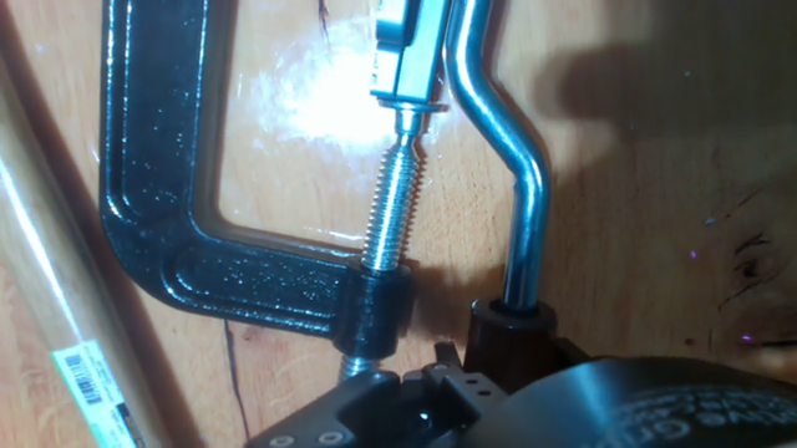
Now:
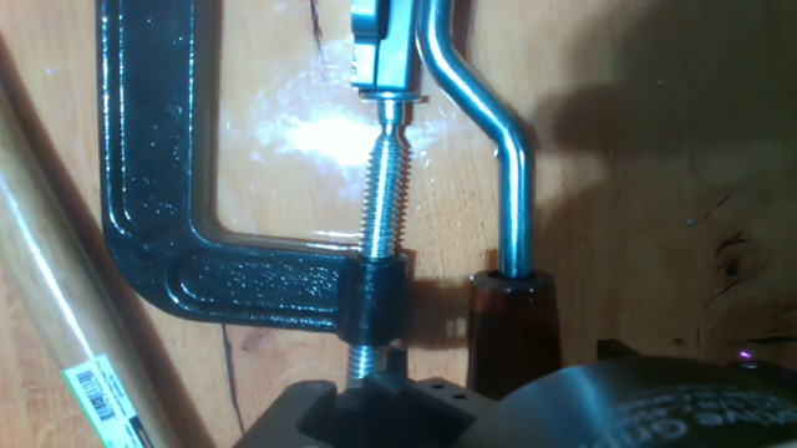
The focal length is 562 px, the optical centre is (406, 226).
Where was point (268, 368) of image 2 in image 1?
[269, 359]
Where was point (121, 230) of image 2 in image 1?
[118, 215]
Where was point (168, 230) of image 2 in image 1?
[167, 219]
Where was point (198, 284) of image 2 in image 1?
[194, 276]
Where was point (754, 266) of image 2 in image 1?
[773, 268]
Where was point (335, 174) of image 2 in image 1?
[341, 165]
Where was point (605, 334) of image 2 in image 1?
[615, 332]
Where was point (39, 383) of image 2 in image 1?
[38, 368]
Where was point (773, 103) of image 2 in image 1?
out of view
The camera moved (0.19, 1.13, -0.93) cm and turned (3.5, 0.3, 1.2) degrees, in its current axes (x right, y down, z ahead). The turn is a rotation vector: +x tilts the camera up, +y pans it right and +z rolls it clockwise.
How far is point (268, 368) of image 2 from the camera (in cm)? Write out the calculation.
Same point in image 1: (269, 359)
Lens distortion: small
Corrected for the turn = (269, 359) rotated by (-3.5, -0.3, -1.2) degrees = (267, 399)
Disparity in y = 399 - 368 = 31 px
Pixels from centre = 399 - 226 = 173 px
Depth = (focal length · move down - pixels from centre · move ahead) / disparity = (562 · 1.13 - 173 · (-0.93)) / 31 = (635.06 - (-160.89)) / 31 = 795.95 / 31 = 25.7 cm
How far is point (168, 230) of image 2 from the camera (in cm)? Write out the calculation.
Same point in image 1: (167, 219)
Lens distortion: small
Corrected for the turn = (167, 219) rotated by (-3.5, -0.3, -1.2) degrees = (163, 258)
Disparity in y = 258 - 230 = 28 px
Pixels from centre = 258 - 226 = 32 px
Depth = (focal length · move down - pixels from centre · move ahead) / disparity = (562 · 1.13 - 32 · (-0.93)) / 28 = (635.06 - (-29.76)) / 28 = 664.82 / 28 = 23.7 cm
